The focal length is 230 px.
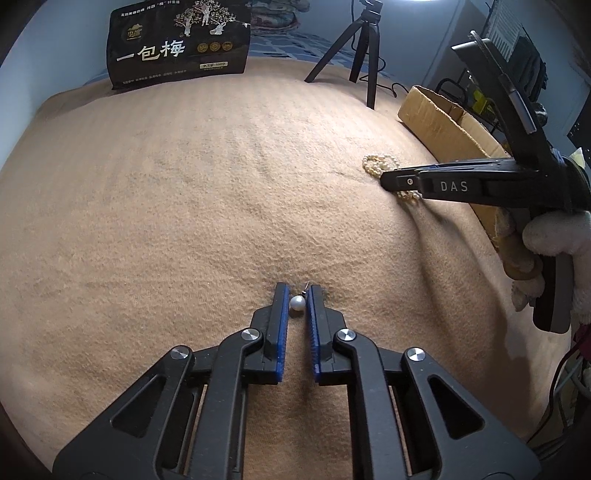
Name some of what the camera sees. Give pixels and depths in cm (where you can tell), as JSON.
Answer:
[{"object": "necklace", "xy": [381, 164]}, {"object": "pearl stud earring", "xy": [297, 303], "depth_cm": 11.5}]

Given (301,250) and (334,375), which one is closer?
(334,375)

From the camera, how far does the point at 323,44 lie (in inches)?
32.17

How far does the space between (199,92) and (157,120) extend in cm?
8.4

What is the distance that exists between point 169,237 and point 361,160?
17.8 centimetres

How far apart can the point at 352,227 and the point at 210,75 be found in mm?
334

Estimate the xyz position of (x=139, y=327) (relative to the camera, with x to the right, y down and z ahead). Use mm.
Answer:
(-82, 49, 90)

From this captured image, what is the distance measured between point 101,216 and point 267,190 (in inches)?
4.99

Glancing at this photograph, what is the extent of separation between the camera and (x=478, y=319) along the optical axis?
12.9cm

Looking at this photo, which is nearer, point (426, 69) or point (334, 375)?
point (334, 375)

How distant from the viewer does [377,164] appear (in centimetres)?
20.5

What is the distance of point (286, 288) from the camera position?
0.12 m

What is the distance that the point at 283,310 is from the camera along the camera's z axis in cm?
9.6

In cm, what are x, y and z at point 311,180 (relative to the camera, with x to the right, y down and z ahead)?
(1.2, -4.1, 17.3)

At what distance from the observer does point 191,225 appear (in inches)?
5.14

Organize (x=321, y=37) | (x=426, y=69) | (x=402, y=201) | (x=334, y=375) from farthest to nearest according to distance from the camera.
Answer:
1. (x=426, y=69)
2. (x=321, y=37)
3. (x=402, y=201)
4. (x=334, y=375)

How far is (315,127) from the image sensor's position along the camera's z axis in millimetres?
225

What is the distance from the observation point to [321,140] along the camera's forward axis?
211mm
